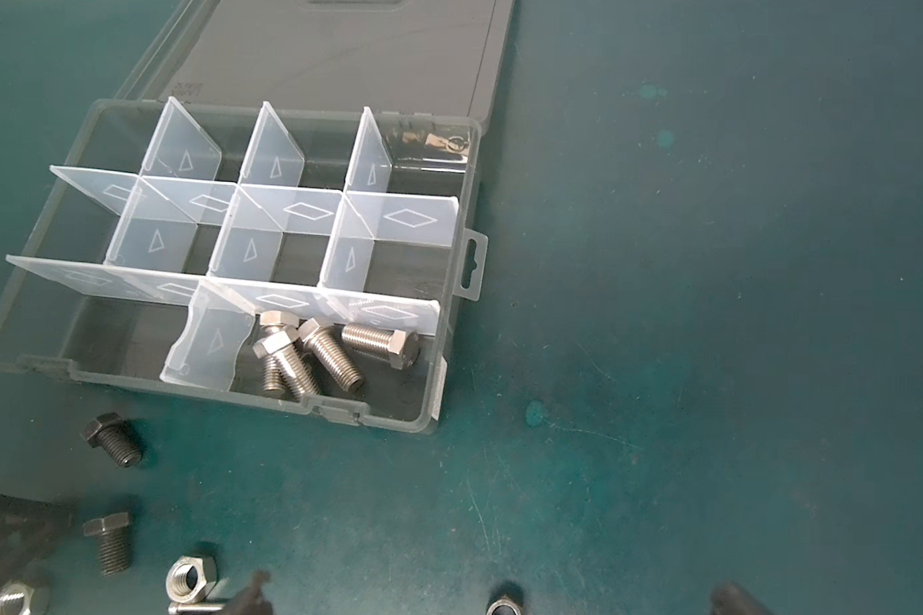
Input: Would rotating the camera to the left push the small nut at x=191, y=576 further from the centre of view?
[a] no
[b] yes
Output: [a]
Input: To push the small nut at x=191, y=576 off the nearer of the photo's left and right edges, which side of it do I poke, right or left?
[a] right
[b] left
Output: [a]
